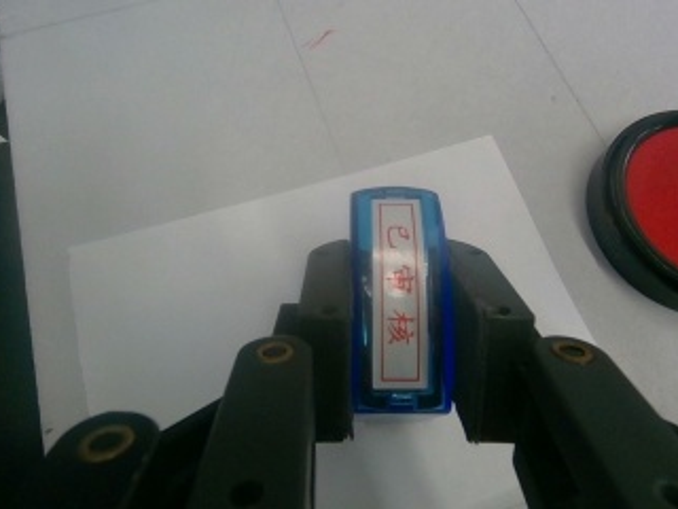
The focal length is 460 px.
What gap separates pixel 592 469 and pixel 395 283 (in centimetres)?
4.8

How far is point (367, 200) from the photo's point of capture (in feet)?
0.338

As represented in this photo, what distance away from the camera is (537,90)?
17.0 centimetres

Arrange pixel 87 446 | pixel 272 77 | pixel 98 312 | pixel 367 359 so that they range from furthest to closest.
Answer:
pixel 272 77 > pixel 98 312 > pixel 367 359 > pixel 87 446

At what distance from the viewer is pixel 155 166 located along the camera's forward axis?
0.527 feet

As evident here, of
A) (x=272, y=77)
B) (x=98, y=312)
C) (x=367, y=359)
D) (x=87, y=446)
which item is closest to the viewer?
(x=87, y=446)

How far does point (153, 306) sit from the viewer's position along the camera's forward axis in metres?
0.144

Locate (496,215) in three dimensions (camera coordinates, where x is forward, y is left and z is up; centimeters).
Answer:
(15.2, -5.3, 1.3)

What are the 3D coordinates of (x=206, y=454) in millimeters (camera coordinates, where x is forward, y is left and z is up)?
(52, 15, -22)

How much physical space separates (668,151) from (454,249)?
99 millimetres

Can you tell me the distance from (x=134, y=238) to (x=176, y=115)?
0.048 meters

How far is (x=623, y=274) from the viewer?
143 mm

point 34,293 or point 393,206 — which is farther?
point 34,293

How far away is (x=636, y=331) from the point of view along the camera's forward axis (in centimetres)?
13.9

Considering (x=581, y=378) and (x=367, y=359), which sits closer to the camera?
(x=581, y=378)

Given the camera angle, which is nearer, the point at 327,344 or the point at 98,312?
the point at 327,344

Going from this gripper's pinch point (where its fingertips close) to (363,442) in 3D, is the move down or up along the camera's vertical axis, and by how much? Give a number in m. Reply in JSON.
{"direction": "down", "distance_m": 0.046}

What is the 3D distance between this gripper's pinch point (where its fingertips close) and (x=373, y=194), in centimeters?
2.2

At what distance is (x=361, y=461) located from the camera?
0.128 meters

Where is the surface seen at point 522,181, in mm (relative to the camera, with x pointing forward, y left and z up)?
(157, -63, 25)

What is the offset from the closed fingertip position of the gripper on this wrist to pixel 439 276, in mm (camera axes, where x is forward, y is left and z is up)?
(-20, -8, 2)

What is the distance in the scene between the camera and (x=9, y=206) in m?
0.168

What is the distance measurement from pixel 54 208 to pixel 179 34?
0.081 meters

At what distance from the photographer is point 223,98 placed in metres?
0.170

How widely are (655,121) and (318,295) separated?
13.8cm

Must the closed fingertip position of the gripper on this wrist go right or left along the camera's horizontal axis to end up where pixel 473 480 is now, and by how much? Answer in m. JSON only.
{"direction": "right", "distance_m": 0.025}

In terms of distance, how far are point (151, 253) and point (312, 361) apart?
9.9 centimetres
